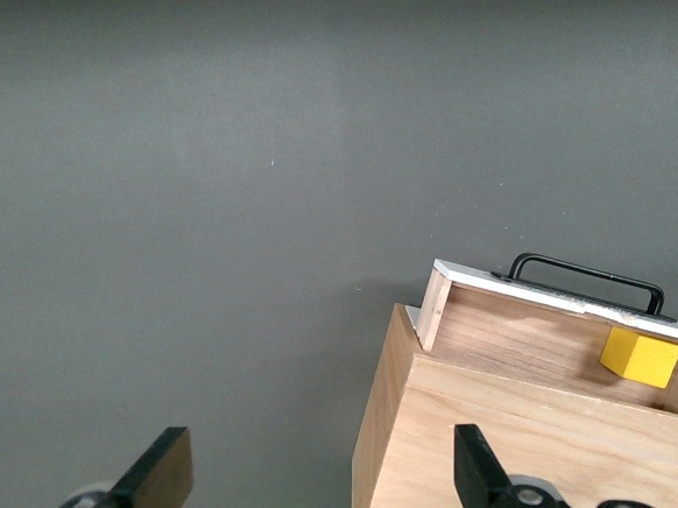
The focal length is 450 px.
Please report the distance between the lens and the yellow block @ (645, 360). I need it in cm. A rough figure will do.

46 centimeters.

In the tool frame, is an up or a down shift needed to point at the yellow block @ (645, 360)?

Down.

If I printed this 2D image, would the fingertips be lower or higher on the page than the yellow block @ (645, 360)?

Lower.

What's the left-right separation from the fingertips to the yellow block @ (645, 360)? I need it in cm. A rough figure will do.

Right by 31 centimeters.

